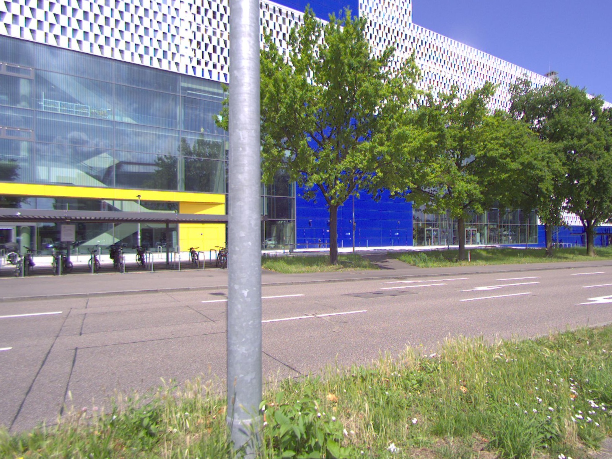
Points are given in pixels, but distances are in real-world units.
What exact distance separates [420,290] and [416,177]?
14.3 m

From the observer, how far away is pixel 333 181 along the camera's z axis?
22.2m

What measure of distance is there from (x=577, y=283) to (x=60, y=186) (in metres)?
32.6

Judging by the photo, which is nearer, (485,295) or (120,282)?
(485,295)

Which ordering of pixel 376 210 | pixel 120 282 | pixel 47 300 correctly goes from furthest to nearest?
1. pixel 376 210
2. pixel 120 282
3. pixel 47 300

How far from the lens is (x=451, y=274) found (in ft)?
58.9

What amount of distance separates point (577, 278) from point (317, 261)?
1323cm

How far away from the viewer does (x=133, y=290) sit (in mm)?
12377

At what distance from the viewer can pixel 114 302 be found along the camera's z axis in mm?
9577

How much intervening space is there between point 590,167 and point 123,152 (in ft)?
122

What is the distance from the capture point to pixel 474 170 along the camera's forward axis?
27.2 meters

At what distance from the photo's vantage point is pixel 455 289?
1148 cm

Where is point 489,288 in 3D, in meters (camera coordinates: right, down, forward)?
(5.74, 1.78, 11.55)

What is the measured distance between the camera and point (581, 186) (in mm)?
34102

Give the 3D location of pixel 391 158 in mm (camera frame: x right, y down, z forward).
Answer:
(4160, -3322, 18173)

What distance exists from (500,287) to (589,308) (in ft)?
14.1

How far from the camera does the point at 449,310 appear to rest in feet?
25.7

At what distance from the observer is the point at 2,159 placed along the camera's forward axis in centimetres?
2719

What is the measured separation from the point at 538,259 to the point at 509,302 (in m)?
23.8

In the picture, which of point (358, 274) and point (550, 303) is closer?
point (550, 303)

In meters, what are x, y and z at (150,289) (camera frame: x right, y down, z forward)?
(-5.14, 1.92, 12.69)

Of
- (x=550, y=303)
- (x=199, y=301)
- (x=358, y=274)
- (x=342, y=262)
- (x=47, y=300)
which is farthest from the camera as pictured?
(x=342, y=262)

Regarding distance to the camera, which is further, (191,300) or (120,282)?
(120,282)
